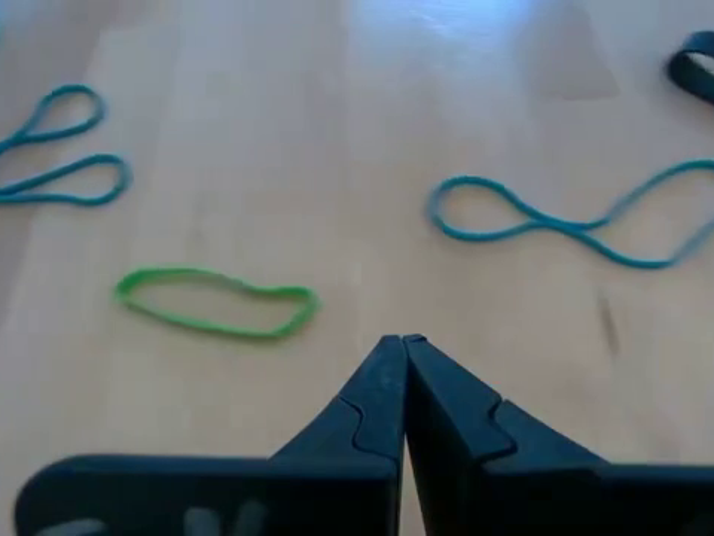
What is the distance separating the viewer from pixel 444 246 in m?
0.202

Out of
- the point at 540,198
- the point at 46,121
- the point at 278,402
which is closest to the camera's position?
the point at 278,402

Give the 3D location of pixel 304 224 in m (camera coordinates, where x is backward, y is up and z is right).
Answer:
(-0.207, 0.019, -0.023)

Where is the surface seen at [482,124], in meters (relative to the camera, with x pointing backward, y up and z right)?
(-0.239, 0.070, 0.061)

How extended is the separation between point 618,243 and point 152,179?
0.206 m

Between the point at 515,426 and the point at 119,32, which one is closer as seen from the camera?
the point at 515,426

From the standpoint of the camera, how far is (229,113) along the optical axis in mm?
242

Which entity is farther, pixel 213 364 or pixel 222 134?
pixel 222 134

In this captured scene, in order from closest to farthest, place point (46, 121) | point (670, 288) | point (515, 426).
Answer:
point (515, 426)
point (670, 288)
point (46, 121)

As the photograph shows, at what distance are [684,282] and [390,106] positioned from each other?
152 millimetres

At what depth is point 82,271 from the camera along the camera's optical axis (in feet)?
0.638

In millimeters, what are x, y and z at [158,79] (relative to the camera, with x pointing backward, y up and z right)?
(-255, 101, -107)

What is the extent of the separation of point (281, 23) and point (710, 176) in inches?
9.28

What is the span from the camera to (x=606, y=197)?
0.710 ft

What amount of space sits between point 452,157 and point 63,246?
0.583 feet

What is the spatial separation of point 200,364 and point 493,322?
0.364ft

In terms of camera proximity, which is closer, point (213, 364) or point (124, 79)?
point (213, 364)

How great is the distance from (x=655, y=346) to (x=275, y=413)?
141mm

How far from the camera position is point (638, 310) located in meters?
0.188

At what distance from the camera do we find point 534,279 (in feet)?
0.638

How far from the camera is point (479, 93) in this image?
0.250 meters

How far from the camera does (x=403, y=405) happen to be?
0.072m

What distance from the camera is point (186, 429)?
0.534ft
